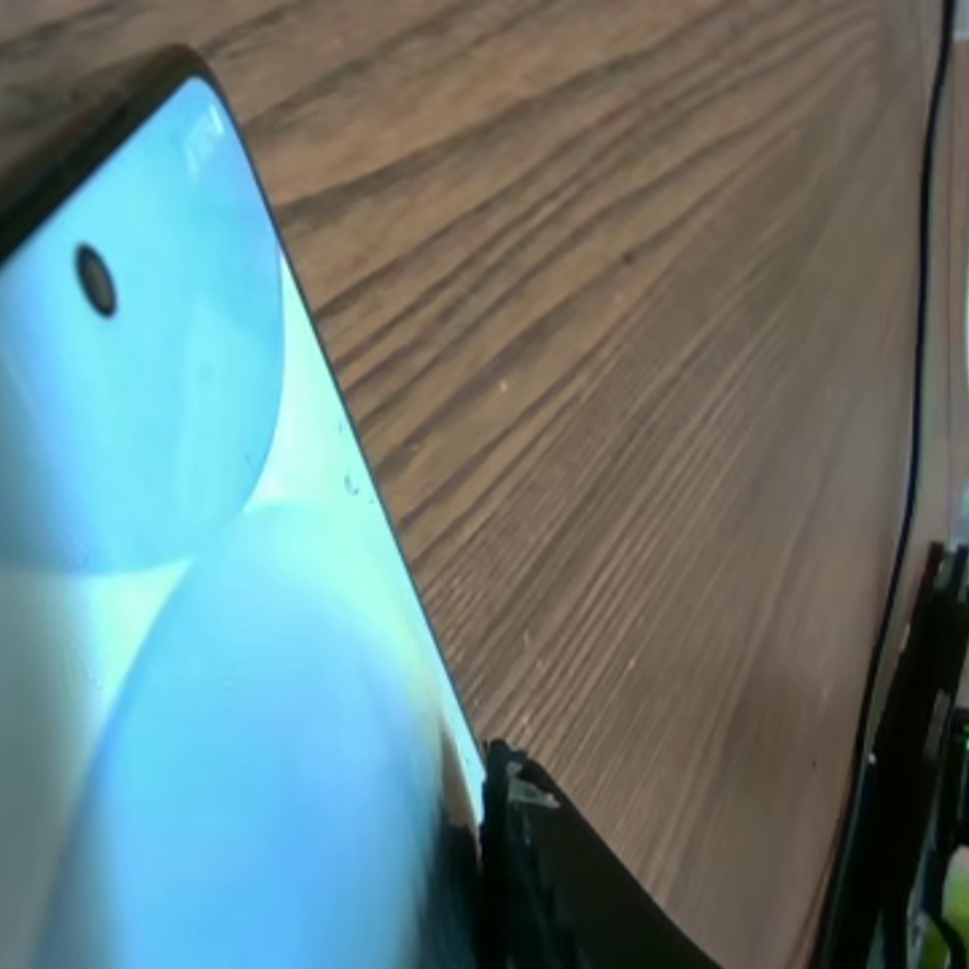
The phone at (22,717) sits 5 cm from the gripper's fingertips.
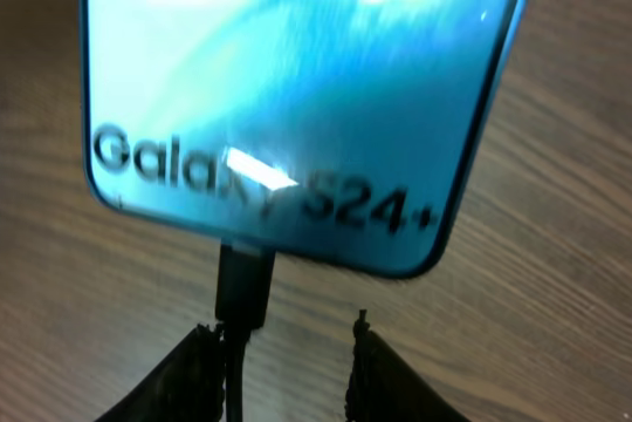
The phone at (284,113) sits 6 cm from the gripper's fingertips.
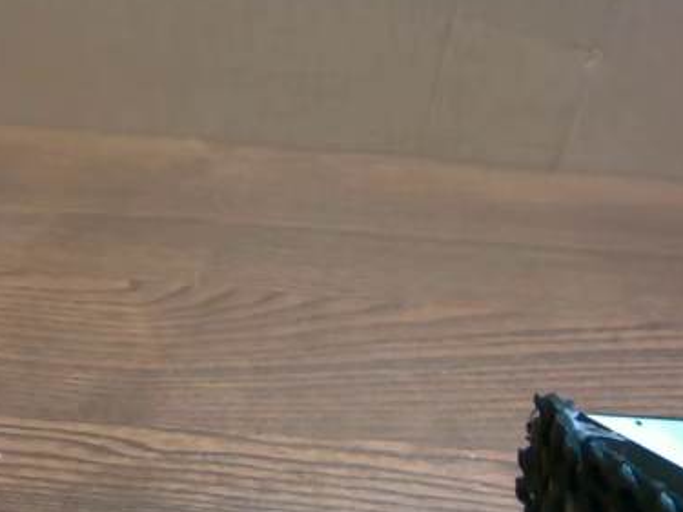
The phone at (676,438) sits 31 cm from the gripper's fingertips.
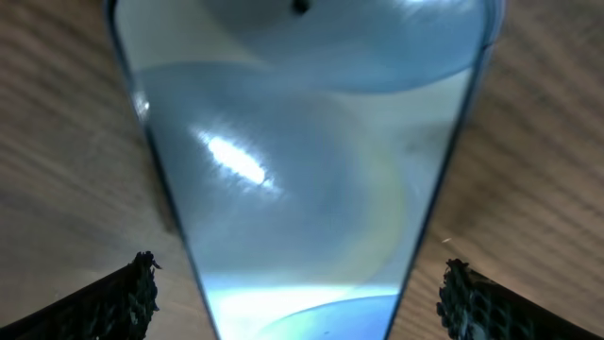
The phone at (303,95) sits 6 cm from the gripper's fingertips.
